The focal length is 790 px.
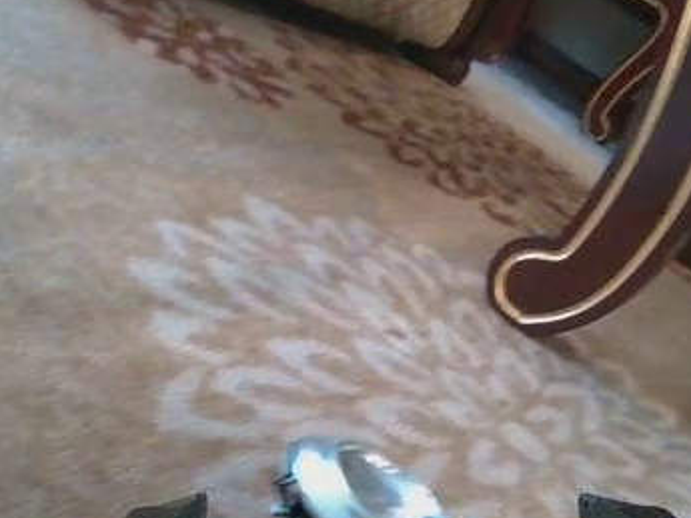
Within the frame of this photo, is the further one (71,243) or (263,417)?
(71,243)

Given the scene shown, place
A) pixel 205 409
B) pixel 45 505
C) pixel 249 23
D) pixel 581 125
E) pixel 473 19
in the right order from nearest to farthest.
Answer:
pixel 45 505 < pixel 205 409 < pixel 249 23 < pixel 473 19 < pixel 581 125

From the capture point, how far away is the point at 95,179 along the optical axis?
42.8cm

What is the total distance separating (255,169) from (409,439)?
263 mm

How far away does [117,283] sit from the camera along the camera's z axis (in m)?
0.357

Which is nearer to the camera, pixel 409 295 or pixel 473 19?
pixel 409 295

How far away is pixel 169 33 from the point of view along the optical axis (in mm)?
741

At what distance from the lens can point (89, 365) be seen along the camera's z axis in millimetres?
300

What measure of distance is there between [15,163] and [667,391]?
0.518 metres

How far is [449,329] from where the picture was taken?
20.06 inches

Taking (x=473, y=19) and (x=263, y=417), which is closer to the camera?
(x=263, y=417)

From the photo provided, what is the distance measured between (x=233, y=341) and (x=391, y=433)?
0.087 meters

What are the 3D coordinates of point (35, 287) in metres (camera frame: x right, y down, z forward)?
(-0.127, 0.012, 0.322)

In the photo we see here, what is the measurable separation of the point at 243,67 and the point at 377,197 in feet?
0.702

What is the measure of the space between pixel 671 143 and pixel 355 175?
26.2cm

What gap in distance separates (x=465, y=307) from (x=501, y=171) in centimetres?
50.0

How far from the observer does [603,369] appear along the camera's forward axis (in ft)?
1.969

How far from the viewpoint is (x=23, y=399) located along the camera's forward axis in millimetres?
267

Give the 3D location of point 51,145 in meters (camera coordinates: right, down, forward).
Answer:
(-0.160, -0.061, 0.435)

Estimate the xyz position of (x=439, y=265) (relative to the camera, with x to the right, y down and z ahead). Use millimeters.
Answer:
(72, 5, 601)

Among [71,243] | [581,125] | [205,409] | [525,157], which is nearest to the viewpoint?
[205,409]

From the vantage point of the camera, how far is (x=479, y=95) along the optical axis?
4.722ft

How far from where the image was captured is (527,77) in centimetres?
219.6
